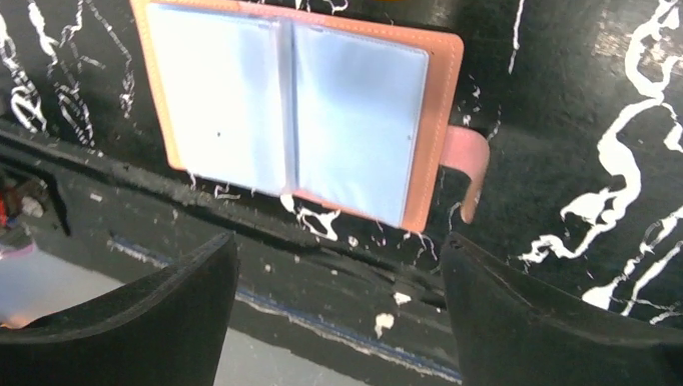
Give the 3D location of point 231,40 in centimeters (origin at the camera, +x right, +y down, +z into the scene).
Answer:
(-5.1, -7.0, 19.9)

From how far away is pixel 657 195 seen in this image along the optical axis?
184 mm

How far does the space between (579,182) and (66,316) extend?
0.20 metres

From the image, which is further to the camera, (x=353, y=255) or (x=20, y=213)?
(x=20, y=213)

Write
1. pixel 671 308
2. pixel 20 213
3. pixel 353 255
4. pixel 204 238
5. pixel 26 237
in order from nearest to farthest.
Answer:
1. pixel 671 308
2. pixel 353 255
3. pixel 204 238
4. pixel 20 213
5. pixel 26 237

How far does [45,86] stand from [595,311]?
321 mm

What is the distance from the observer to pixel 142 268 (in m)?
0.37

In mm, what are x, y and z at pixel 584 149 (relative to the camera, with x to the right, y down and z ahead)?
(103, -19, 182)

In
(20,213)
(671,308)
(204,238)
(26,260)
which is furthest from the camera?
(26,260)

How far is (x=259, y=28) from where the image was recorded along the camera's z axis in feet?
0.63

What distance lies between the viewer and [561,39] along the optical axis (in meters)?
0.16

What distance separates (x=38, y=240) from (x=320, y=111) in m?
0.35

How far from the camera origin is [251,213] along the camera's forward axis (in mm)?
284

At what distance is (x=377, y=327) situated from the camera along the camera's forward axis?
0.31 m

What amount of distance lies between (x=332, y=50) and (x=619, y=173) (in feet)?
0.44

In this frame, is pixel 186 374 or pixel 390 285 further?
pixel 390 285

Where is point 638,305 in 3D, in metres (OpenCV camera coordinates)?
(0.152, 0.058, 0.221)

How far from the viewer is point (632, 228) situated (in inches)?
7.74

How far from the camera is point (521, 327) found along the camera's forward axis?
0.08 metres

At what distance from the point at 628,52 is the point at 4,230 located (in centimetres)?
51.4

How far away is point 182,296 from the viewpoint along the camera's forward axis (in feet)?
0.32

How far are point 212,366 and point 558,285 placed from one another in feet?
0.61

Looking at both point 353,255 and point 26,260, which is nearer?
point 353,255
